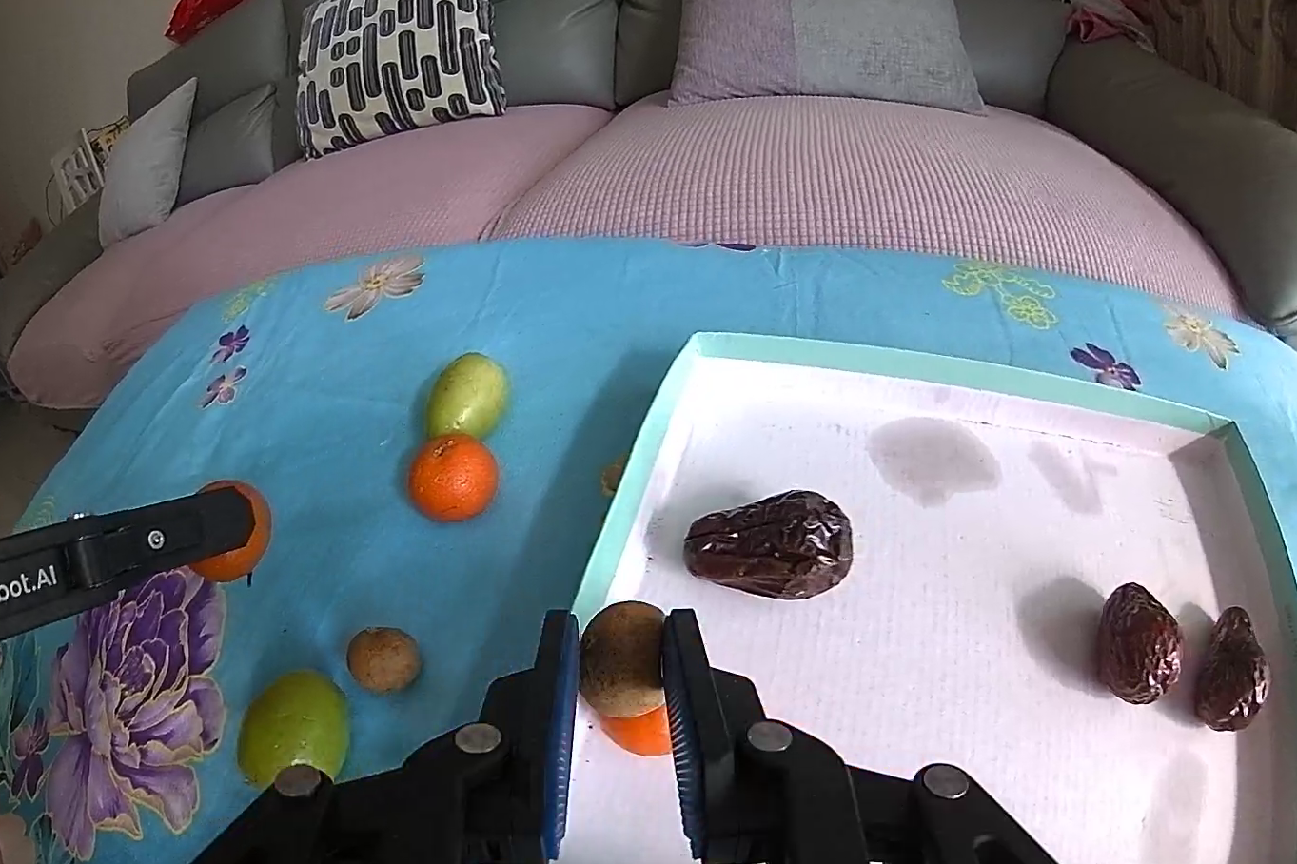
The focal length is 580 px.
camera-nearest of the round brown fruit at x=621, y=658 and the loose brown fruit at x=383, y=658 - the round brown fruit
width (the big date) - 3.3 centimetres
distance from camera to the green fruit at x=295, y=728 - 15.7 centimetres
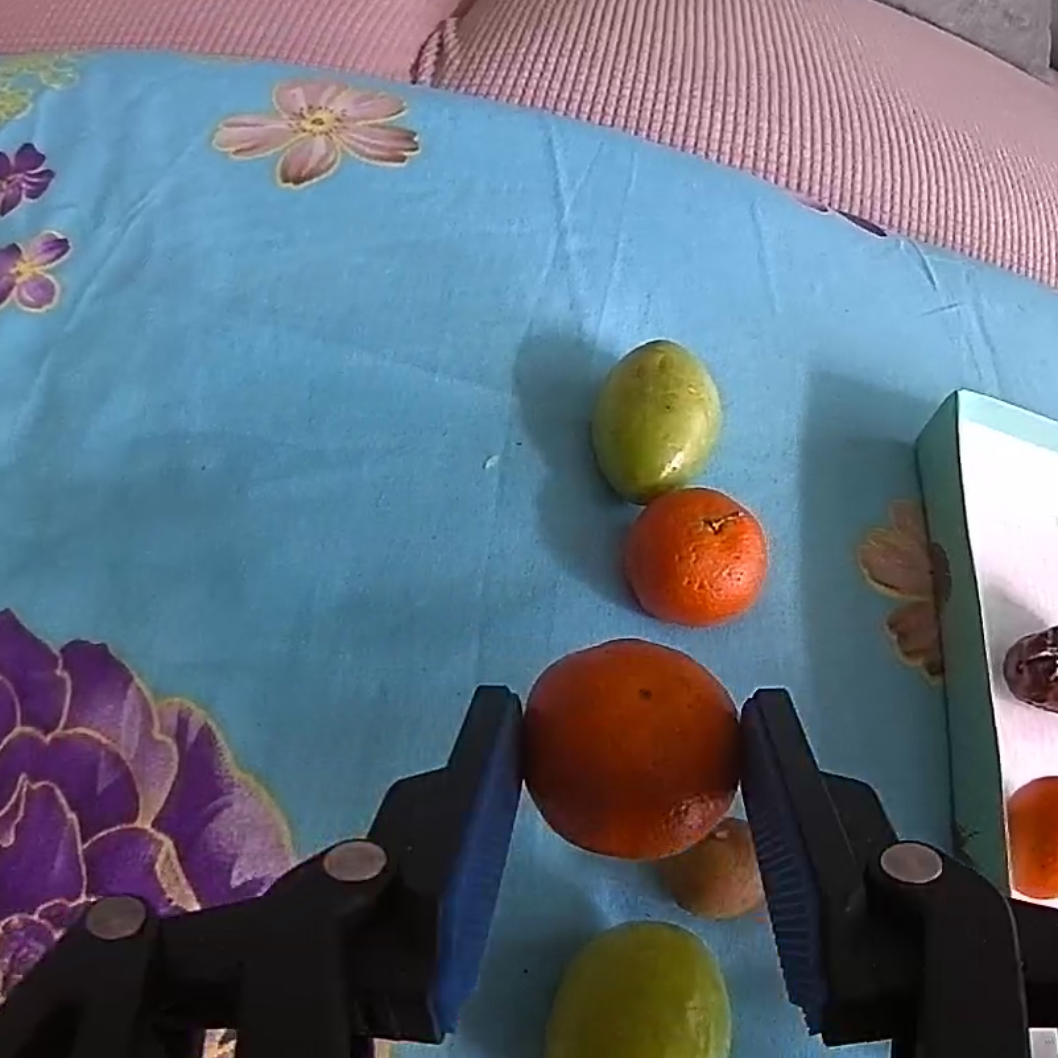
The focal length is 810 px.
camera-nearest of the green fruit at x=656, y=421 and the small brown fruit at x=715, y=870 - the small brown fruit
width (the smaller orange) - 3.9 centimetres
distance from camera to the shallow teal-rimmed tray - 24.6 centimetres
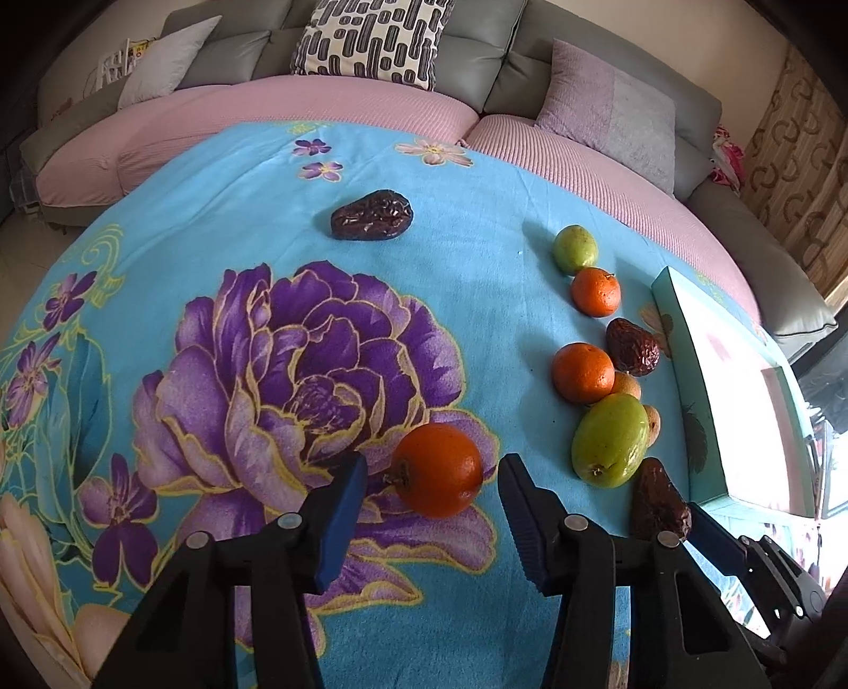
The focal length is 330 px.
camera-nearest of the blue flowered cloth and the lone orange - the lone orange
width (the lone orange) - 3.4 centimetres
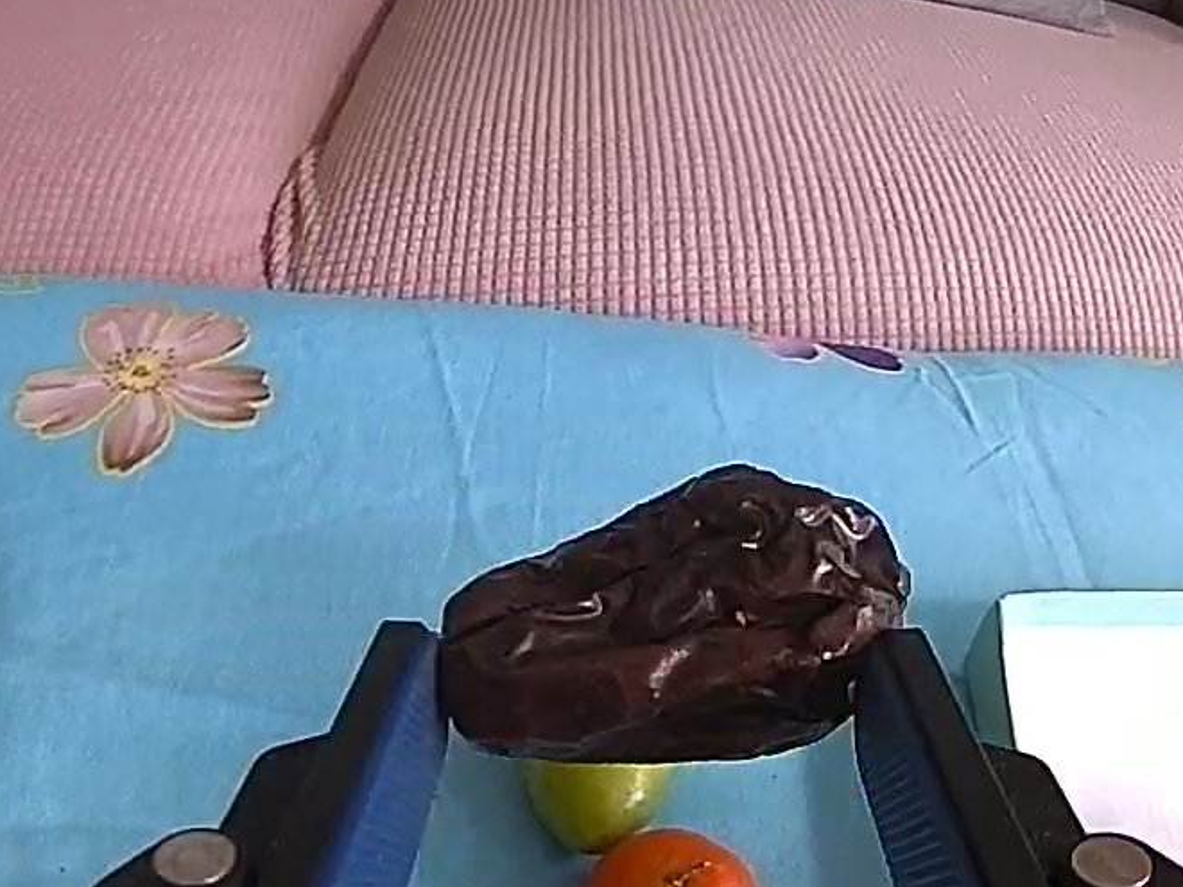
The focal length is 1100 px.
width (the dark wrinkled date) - 3.0 centimetres
